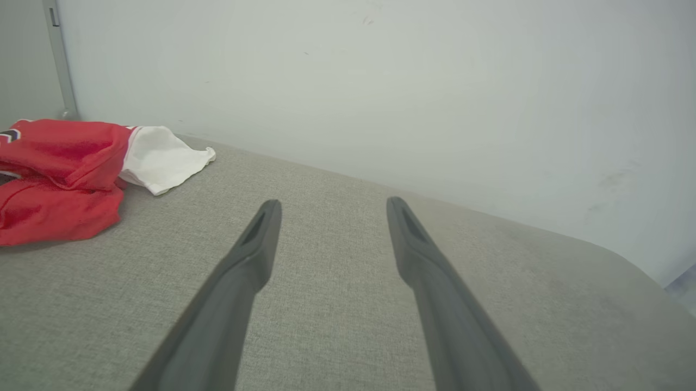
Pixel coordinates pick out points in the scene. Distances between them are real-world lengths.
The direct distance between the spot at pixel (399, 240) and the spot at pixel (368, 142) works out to 23.2 inches.
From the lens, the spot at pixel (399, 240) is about 3.5 inches away.
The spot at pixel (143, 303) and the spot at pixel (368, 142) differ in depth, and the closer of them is the spot at pixel (143, 303).
